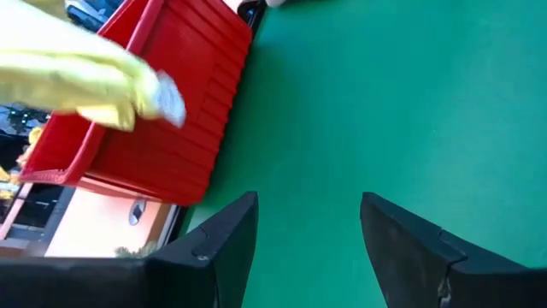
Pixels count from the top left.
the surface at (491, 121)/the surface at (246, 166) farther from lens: The surface at (246, 166).
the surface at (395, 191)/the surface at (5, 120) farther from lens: The surface at (5, 120).
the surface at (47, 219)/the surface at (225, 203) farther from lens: The surface at (47, 219).
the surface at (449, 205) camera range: 26.9 centimeters.
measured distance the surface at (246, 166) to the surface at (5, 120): 338.9 centimeters.
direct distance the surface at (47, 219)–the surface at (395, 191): 314.1 centimeters.
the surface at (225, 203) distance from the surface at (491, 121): 39.3 centimeters.
